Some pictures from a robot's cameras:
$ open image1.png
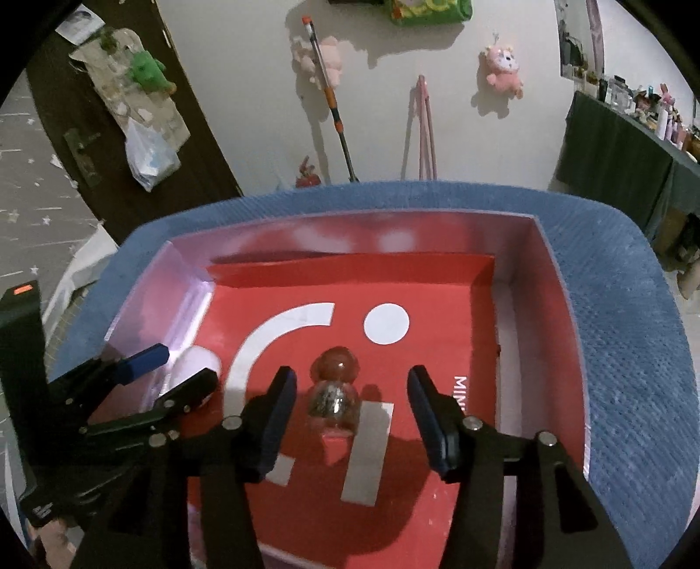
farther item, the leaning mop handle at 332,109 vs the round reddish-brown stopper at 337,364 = the leaning mop handle
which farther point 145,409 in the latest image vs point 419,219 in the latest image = point 145,409 in the latest image
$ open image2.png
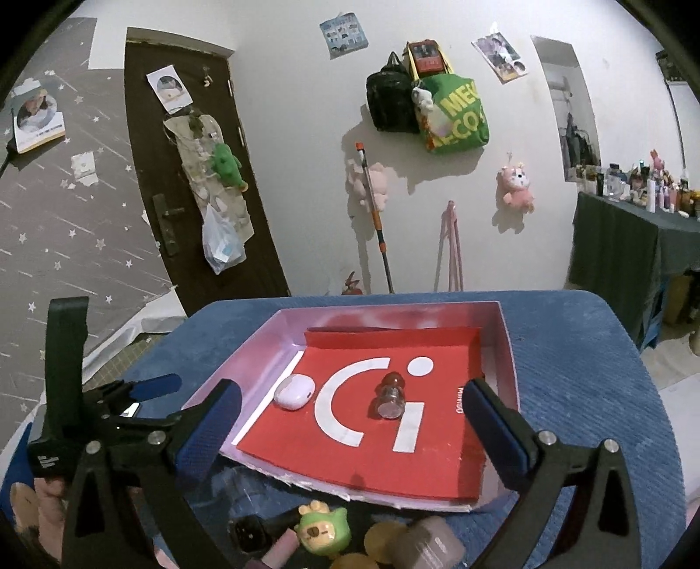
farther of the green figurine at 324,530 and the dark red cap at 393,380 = the dark red cap
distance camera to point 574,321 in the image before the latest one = 8.9 centimeters
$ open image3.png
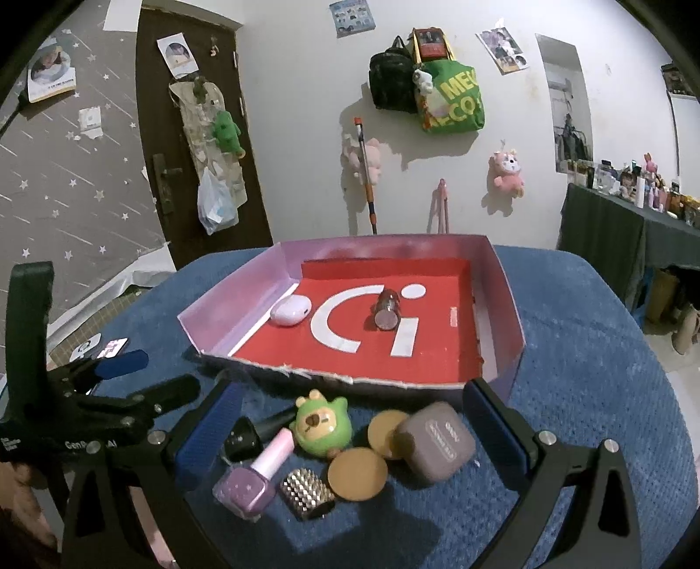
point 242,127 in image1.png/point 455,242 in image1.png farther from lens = point 242,127 in image1.png
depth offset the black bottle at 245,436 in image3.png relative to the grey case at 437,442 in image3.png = 3.4 centimeters
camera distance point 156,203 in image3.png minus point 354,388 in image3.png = 58.4 centimeters
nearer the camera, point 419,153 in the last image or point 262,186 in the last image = point 419,153 in the last image
